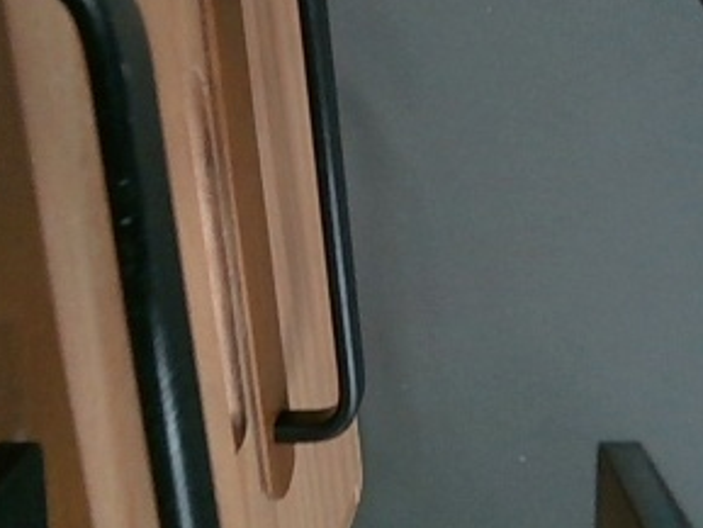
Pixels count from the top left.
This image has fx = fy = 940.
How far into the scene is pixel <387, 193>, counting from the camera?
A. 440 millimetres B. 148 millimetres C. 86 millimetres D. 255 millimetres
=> A
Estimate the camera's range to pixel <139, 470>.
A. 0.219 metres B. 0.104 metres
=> A
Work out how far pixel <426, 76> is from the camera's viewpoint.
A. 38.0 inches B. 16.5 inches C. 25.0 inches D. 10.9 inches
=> B
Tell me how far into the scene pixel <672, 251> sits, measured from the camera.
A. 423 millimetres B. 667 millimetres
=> A
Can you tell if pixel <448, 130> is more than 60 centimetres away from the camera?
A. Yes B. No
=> B
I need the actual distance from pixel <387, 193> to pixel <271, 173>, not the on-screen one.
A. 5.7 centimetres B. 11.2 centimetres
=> B
